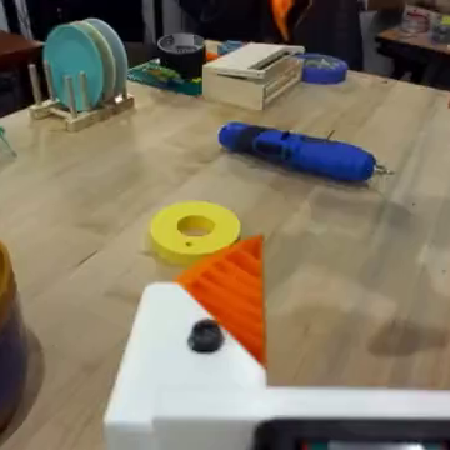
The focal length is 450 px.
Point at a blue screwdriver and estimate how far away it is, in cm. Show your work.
Location: (335, 160)
Opposite edges: (220, 131), (389, 173)
Apparent span = sqrt((389 - 220)**2 + (173 - 131)**2) = 174 px
True span ~ 22.8 cm
Distance from the camera = focal length * true span / apparent span = 450 * 22.8 / 174 = 59.0 cm
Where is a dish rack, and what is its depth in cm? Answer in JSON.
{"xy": [46, 108], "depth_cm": 66.4}
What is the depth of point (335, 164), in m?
0.55
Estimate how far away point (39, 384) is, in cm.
31.4
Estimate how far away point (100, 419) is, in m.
0.30
